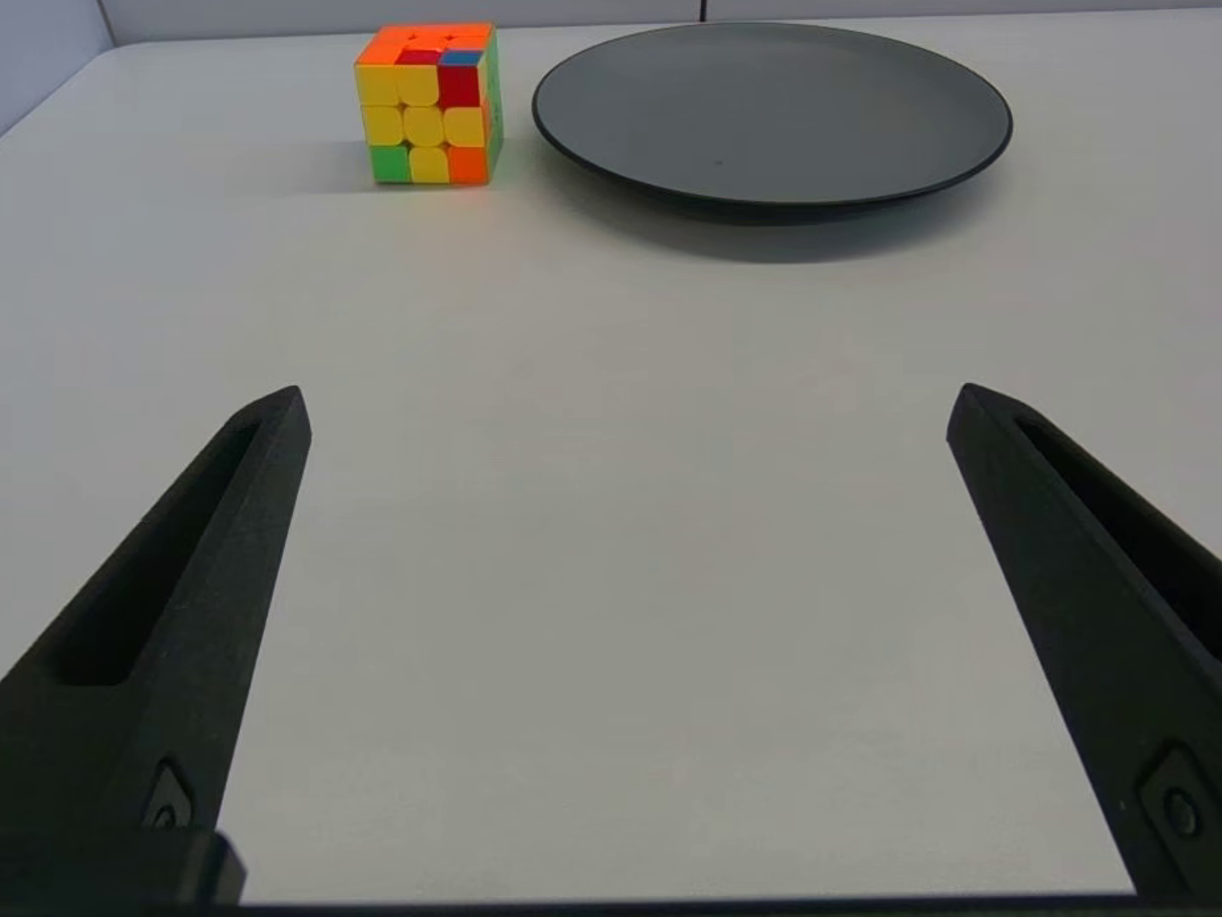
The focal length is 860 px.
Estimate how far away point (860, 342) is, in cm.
30.5
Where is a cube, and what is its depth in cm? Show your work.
Location: (424, 66)
Edge pixels: (426, 26), (431, 183)
Span in the image = √((431 − 426)² + (183 − 26)²) = 157 px
Physical span ≈ 7.4 cm
Depth = focal length × physical span ÷ span in the image = 860 × 7.4 ÷ 157 = 40.5 cm
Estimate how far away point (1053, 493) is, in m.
0.096
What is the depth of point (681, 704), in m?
0.200
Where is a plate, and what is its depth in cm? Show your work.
Location: (754, 119)
Edge pixels: (533, 110), (1010, 129)
Span in the image = √((1010 − 533)² + (129 − 110)²) = 477 px
Physical span ≈ 22.1 cm
Depth = focal length × physical span ÷ span in the image = 860 × 22.1 ÷ 477 = 39.8 cm
